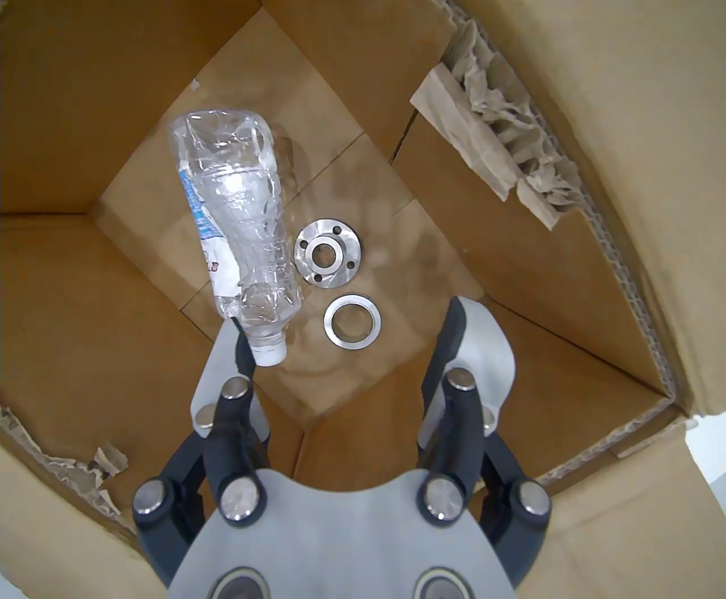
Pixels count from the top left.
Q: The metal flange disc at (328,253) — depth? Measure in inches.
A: 9.2
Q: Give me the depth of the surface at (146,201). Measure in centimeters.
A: 22.3
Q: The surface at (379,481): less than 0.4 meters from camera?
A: Yep
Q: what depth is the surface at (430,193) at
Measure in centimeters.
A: 18.3
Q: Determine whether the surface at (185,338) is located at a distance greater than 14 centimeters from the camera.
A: Yep
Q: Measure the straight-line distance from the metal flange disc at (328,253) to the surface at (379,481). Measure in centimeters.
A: 17.0
